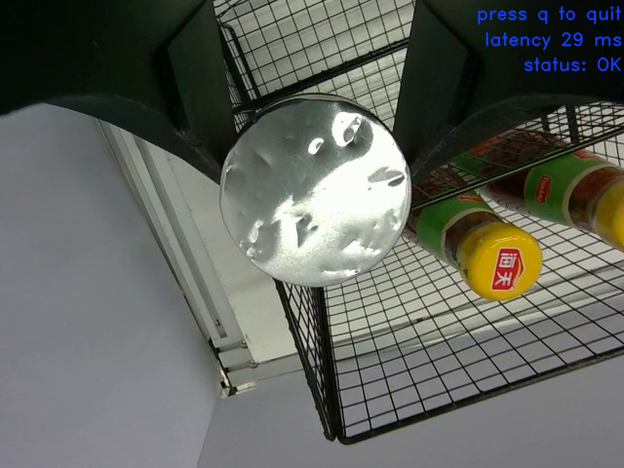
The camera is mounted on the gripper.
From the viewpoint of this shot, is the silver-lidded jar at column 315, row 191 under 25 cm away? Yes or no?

Yes.

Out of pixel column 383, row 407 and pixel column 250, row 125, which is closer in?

Pixel column 250, row 125.

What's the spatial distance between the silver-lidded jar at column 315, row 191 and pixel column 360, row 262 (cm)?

Around 2.6 cm.

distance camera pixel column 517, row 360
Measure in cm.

Around 38.6 cm.

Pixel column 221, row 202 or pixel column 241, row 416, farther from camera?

Pixel column 241, row 416.

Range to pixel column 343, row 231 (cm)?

Around 11.7 cm.

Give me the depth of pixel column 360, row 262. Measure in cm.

Around 12.0 cm.

